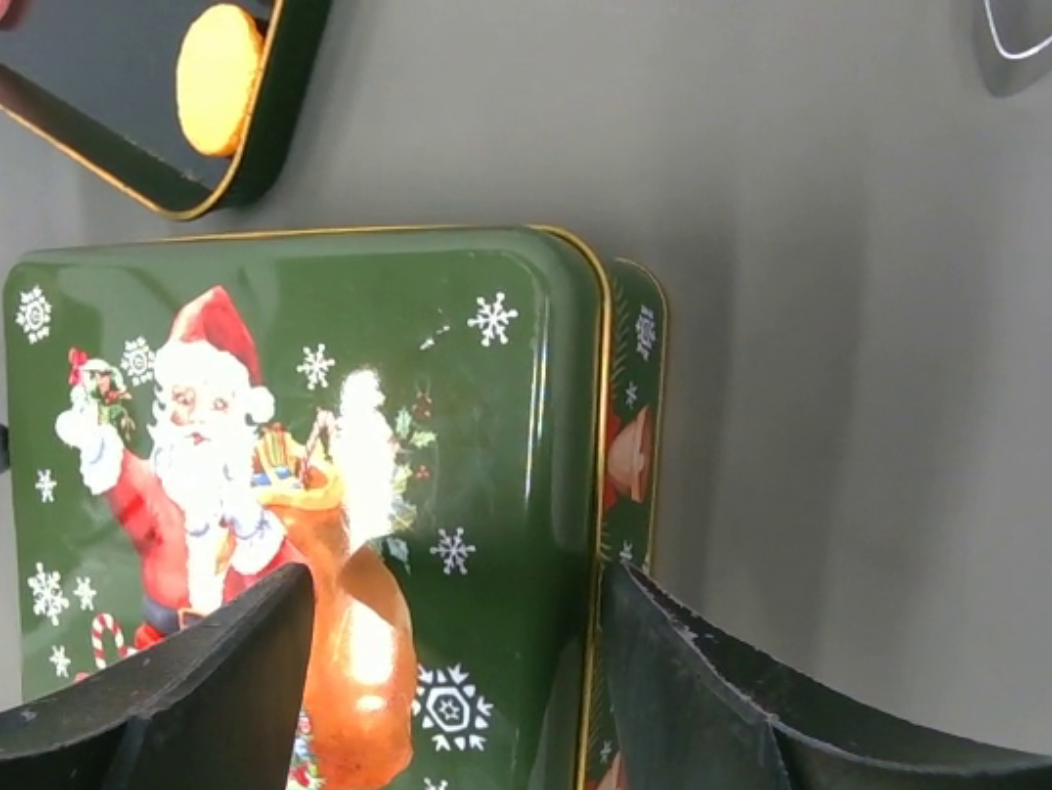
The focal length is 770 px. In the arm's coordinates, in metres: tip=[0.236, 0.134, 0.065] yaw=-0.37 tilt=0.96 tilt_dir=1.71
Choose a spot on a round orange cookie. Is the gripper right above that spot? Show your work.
Round orange cookie: at (221, 53)
Going straight down, the gripper lands at: (455, 579)
Gap right in the image ≈ -0.115 m
Gap up in the image ≈ 0.142 m
Image right, in the arm's axes = (cos(yaw), sin(yaw)) = (cos(-0.37), sin(-0.37)) = (0.932, -0.362)
Image up, in the arm's axes = (-sin(yaw), cos(yaw)) = (0.362, 0.932)
Move = gap right · image right + gap up · image up = -0.115 · (0.932, -0.362) + 0.142 · (0.362, 0.932) = (-0.056, 0.174) m
Goal = tip + move = (0.236, 0.134) + (-0.056, 0.174) = (0.180, 0.308) m
Length of the move = √((-0.056)² + 0.174²) = 0.183 m
Lined up (within 0.02 m)? 0.183 ≥ 0.02, so no
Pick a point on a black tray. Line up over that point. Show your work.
Black tray: at (81, 69)
Going straight down, the gripper lands at: (455, 579)
Gap right in the image ≈ -0.210 m
Gap up in the image ≈ 0.163 m
Image right, in the arm's axes = (cos(yaw), sin(yaw)) = (cos(-0.37), sin(-0.37)) = (0.932, -0.362)
Image up, in the arm's axes = (-sin(yaw), cos(yaw)) = (0.362, 0.932)
Move = gap right · image right + gap up · image up = -0.210 · (0.932, -0.362) + 0.163 · (0.362, 0.932) = (-0.137, 0.228) m
Goal = tip + move = (0.236, 0.134) + (-0.137, 0.228) = (0.099, 0.362) m
Length of the move = √((-0.137)² + 0.228²) = 0.266 m
Already lined up (within 0.02 m)? 0.266 ≥ 0.02, so no
